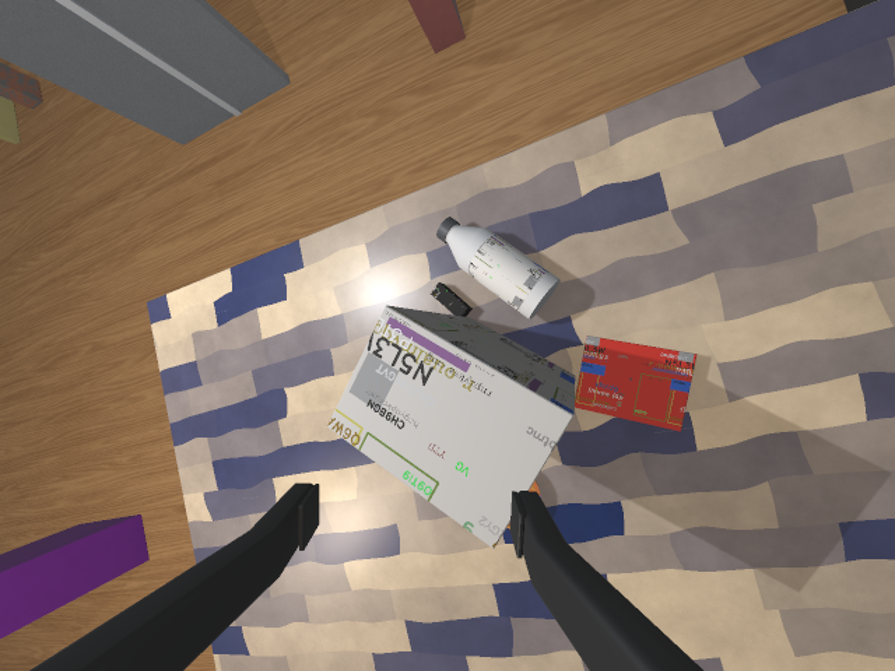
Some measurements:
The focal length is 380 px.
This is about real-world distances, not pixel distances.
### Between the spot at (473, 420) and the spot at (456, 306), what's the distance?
about 24.6cm

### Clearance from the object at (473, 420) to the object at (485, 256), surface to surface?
about 3.4cm

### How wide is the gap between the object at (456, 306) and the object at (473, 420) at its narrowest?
about 0.6cm

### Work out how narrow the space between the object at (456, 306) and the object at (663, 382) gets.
about 14.3cm

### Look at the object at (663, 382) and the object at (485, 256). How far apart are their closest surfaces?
about 6.2cm

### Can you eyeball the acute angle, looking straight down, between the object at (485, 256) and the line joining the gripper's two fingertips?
about 35°

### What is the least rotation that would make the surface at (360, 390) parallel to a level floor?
about 0°

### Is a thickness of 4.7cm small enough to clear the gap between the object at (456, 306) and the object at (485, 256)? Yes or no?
no

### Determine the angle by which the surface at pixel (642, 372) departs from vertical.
about 90°

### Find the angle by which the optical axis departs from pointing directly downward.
about 19°

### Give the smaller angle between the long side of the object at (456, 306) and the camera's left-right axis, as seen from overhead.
about 41°

